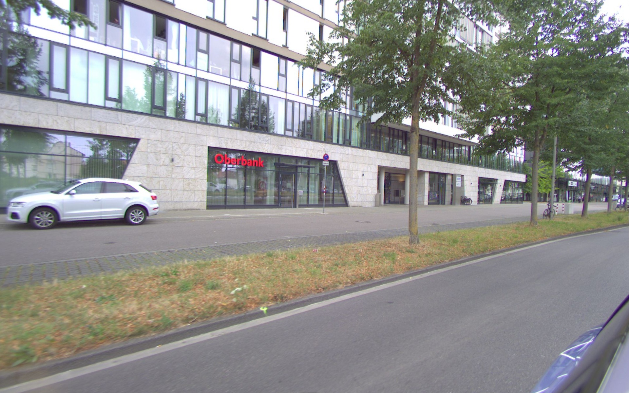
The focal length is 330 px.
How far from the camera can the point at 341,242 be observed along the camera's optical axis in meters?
8.70

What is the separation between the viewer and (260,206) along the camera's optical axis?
2090 cm

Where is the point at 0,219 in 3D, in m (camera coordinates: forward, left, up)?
(11.53, 10.98, -0.91)

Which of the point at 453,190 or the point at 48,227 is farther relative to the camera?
the point at 453,190

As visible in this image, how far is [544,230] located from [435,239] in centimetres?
606

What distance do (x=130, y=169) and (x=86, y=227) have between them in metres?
5.79

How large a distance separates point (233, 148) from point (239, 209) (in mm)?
3588

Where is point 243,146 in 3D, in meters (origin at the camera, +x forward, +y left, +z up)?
(19.75, 4.05, 2.69)

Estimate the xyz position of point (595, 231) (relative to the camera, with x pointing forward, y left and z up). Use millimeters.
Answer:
(14192, -12437, -1642)

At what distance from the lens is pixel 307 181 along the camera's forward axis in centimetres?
2372

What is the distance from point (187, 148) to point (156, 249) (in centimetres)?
1059

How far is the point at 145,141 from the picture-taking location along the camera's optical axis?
1630 cm

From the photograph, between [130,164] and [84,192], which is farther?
[130,164]

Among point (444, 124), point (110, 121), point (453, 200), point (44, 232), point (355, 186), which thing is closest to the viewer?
point (44, 232)

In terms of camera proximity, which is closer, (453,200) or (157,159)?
(157,159)

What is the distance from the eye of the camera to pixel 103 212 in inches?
439

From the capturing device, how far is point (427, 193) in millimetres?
33489

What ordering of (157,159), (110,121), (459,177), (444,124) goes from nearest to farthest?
(110,121), (157,159), (444,124), (459,177)

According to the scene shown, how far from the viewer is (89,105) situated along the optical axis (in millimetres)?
14986

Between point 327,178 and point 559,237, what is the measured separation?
18.2 metres

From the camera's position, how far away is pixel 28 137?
45.5 feet

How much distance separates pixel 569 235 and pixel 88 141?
2075cm

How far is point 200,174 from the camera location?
59.4ft
